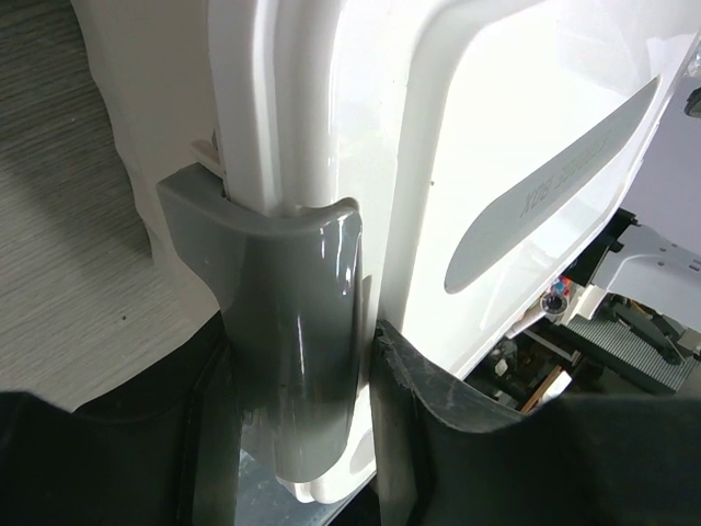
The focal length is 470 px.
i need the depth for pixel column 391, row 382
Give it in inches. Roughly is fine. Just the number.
4

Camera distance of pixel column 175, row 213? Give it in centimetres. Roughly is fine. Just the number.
10

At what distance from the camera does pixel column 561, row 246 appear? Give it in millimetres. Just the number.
262

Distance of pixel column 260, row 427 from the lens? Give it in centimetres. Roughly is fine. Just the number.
13

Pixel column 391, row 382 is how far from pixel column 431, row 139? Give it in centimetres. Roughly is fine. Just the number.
5

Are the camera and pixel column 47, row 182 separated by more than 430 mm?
Nope.

